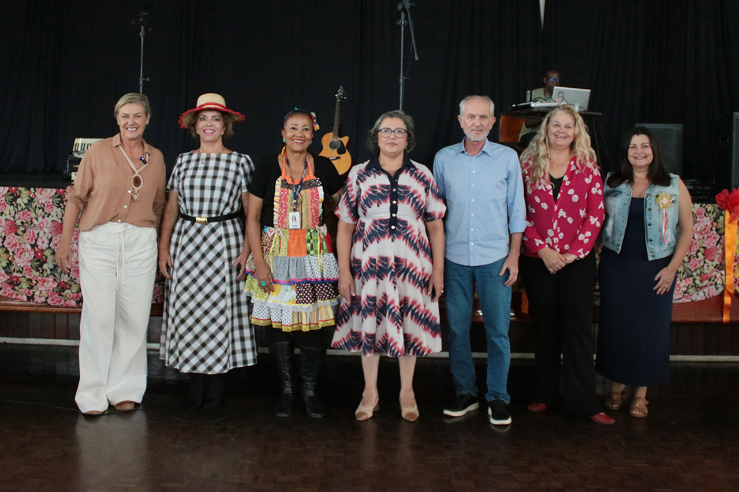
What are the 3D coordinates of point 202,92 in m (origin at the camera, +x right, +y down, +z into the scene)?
(-1.90, -1.76, 7.39)

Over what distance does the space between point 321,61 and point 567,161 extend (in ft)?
15.7

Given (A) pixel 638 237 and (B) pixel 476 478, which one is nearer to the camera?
(B) pixel 476 478

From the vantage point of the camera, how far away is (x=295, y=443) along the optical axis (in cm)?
274

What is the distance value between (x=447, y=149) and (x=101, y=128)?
5.77 meters

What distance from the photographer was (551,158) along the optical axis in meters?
3.05

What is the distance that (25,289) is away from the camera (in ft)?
12.2

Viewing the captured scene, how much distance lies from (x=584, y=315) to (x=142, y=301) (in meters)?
2.11

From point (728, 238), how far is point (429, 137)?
12.9 feet

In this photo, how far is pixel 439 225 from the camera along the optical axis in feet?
9.73

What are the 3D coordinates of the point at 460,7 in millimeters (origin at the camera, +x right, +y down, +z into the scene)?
(1006, -2642, 7148)

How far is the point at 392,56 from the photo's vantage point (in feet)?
23.5

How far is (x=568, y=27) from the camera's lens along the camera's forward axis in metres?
6.98

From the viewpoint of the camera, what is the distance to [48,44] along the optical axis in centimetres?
748

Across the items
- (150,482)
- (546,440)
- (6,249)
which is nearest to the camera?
(150,482)

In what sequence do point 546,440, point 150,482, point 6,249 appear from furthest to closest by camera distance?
point 6,249 > point 546,440 > point 150,482

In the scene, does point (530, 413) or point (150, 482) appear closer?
point (150, 482)

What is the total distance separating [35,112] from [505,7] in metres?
5.51

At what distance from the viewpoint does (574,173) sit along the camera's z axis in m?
2.98

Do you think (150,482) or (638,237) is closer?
(150,482)

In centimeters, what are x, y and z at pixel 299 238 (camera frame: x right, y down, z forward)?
(-32, -4, 295)

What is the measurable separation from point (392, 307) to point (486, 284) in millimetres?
473

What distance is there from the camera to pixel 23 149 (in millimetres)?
7543
